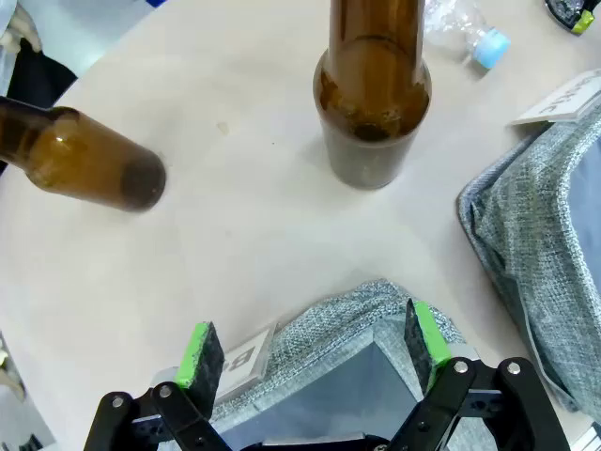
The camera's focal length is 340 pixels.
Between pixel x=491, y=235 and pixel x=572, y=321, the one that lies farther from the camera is pixel x=491, y=235.
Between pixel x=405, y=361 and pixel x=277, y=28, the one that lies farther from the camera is pixel x=277, y=28.
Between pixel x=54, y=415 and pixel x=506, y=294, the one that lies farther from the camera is pixel x=54, y=415.
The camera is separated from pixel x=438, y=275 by 231 millimeters.
